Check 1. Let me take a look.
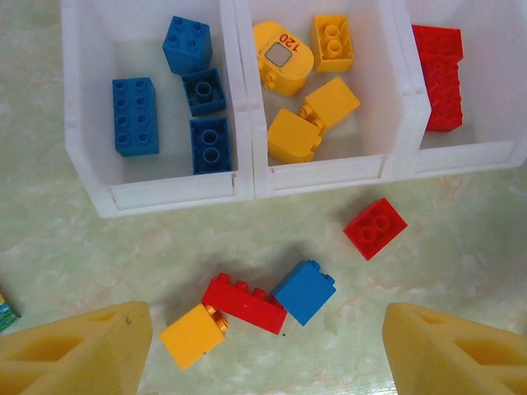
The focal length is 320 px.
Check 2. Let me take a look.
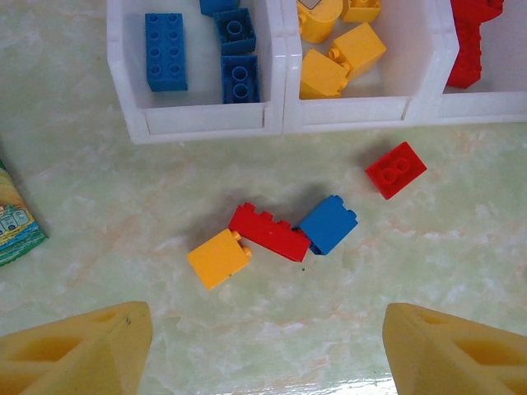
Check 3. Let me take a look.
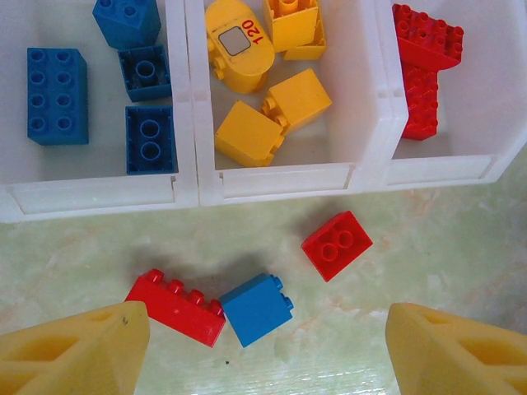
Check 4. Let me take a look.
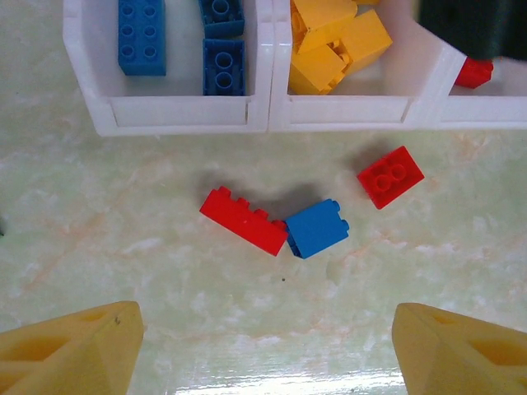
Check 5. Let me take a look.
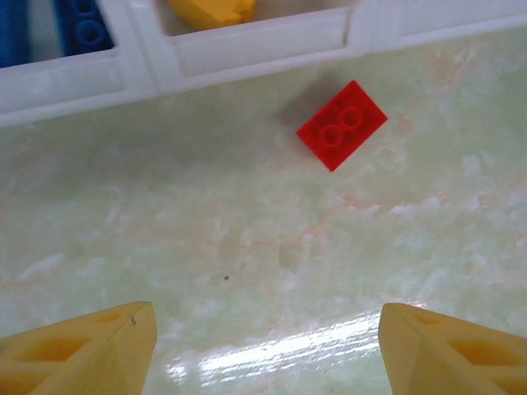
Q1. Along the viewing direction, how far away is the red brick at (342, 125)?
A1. 193 millimetres.

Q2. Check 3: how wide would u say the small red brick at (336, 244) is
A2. 46 millimetres.

